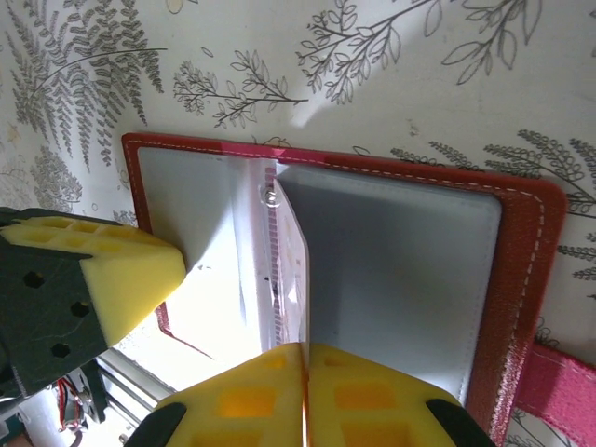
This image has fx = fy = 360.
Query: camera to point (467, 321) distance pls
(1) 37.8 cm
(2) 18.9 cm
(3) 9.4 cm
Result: (3) 9.4 cm
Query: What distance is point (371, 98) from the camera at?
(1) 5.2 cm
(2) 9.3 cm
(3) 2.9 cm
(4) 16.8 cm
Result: (2) 9.3 cm
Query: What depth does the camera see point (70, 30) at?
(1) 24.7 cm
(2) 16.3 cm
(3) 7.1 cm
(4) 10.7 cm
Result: (2) 16.3 cm
